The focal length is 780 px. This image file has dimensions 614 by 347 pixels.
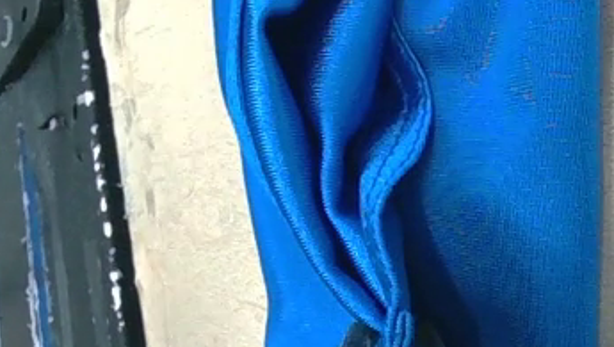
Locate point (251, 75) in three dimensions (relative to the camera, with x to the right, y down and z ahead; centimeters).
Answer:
(-1.0, -1.8, 15.1)

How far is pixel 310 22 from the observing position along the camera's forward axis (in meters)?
0.15

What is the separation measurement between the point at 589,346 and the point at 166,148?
16.2cm

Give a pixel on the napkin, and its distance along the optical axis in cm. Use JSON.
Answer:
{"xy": [490, 86], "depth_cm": 13.3}

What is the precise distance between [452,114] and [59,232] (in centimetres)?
21.0

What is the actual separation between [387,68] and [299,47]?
0.056ft

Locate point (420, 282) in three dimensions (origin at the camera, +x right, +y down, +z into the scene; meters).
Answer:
(0.021, 0.020, 0.139)

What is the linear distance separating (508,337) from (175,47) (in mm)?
159

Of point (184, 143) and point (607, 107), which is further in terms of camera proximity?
point (184, 143)

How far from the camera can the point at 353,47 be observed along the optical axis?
146 millimetres

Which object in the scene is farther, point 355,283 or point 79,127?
point 79,127

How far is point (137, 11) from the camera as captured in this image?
0.27m

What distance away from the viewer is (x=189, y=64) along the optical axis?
24.1cm

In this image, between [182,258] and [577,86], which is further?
[182,258]

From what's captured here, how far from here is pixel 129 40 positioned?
0.28m

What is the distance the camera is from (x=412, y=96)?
5.68 inches

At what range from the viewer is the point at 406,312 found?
130mm

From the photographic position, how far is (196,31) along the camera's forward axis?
0.24 m
